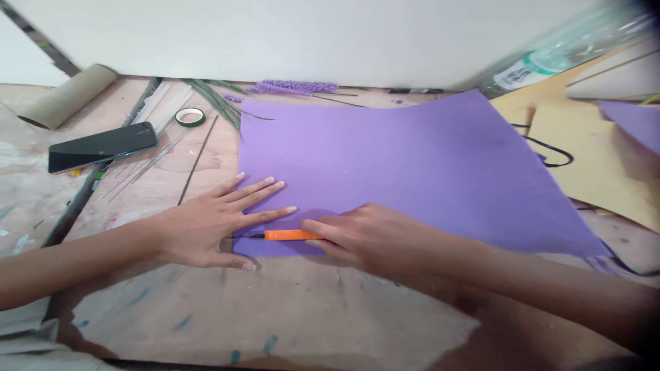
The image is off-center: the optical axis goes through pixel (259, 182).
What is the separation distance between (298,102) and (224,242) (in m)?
0.378

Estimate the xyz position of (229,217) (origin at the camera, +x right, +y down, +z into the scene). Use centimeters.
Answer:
(-3.6, 5.7, 20.0)

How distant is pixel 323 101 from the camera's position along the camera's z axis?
13.90 inches

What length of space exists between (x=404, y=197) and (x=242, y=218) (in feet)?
0.812

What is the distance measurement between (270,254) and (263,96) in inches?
15.70

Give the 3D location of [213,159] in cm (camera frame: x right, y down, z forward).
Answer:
(-7.7, -5.3, 28.0)

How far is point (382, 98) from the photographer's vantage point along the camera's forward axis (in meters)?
0.369

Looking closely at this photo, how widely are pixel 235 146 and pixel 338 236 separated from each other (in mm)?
237

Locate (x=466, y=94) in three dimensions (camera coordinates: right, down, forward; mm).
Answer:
(387, -220, 305)

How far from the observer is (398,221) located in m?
0.162

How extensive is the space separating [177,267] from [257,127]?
305mm

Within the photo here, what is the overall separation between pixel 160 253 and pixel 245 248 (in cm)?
9.6

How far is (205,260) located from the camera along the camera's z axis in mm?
175

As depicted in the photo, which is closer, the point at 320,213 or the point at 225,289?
the point at 225,289

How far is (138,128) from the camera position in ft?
0.923

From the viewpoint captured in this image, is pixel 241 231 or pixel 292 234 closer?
pixel 292 234

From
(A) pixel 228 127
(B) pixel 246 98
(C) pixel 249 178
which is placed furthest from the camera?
(B) pixel 246 98

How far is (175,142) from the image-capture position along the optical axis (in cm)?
29.6

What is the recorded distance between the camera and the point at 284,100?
351 mm

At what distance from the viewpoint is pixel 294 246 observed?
0.707ft

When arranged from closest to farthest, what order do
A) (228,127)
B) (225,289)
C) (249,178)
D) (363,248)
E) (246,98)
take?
(363,248), (225,289), (249,178), (228,127), (246,98)

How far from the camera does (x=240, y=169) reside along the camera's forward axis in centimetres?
27.2
